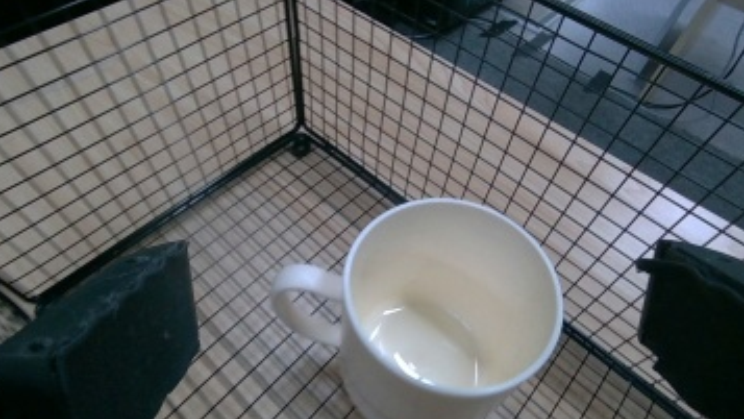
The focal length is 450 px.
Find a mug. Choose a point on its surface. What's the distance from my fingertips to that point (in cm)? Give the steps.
Where the fingertips would meet: at (413, 261), depth ≈ 11.2 cm
Mug: at (453, 311), depth ≈ 24.7 cm
Forward = object depth - fingertip depth = 24.7 - 11.2 = 13.5 cm
Right of the fingertips ≈ 3.2 cm
Down from the fingertips ≈ 3.7 cm
Distance = sqrt(forward^2 + right^2 + down^2) = sqrt(13.5^2 + 3.2^2 + 3.7^2) = 14.4 cm
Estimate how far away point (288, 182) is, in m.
0.313
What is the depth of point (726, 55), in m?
1.200
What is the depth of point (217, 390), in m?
0.232
